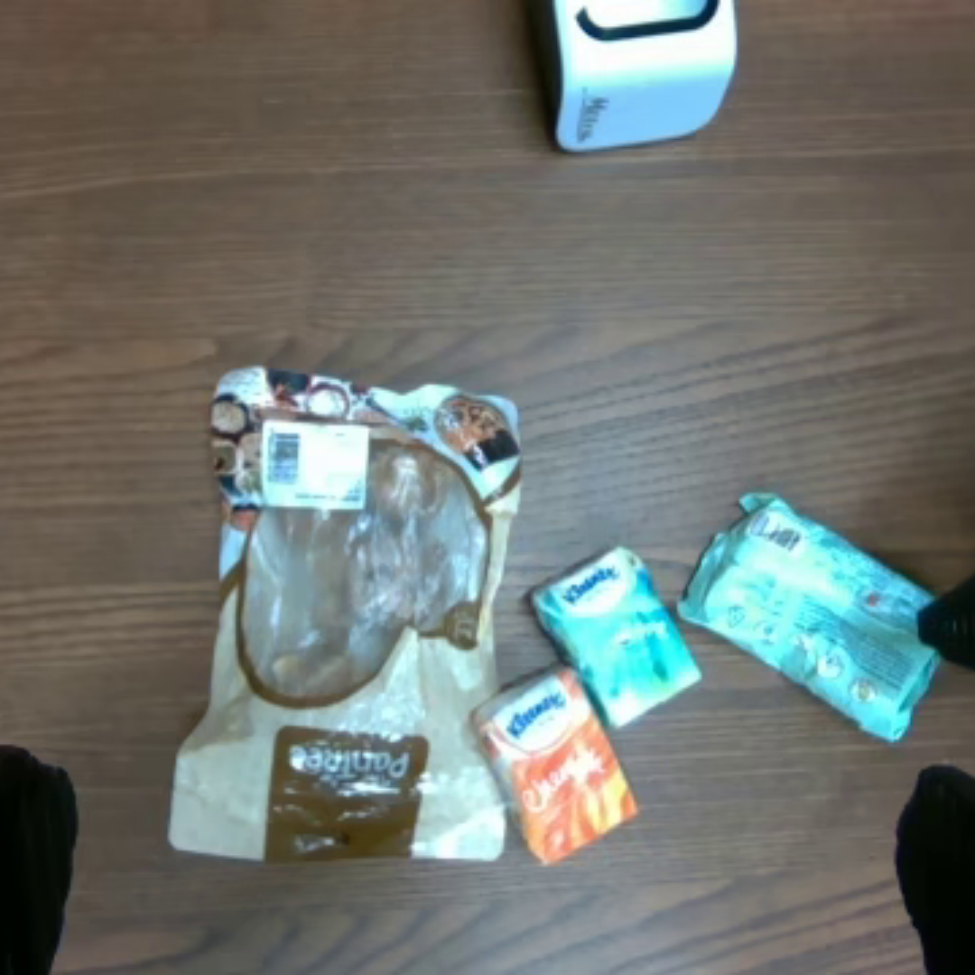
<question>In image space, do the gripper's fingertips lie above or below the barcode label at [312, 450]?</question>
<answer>Below.</answer>
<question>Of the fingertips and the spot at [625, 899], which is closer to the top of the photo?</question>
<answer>The fingertips.</answer>
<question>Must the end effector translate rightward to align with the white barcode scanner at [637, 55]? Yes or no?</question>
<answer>Yes.</answer>
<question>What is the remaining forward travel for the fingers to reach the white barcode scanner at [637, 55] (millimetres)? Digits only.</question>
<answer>398</answer>
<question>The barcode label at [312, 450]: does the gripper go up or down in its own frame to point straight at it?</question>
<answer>down</answer>
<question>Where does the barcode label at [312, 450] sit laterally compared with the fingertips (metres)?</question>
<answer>0.08 to the left</answer>
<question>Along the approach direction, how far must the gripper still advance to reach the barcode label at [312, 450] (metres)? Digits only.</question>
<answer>0.31</answer>
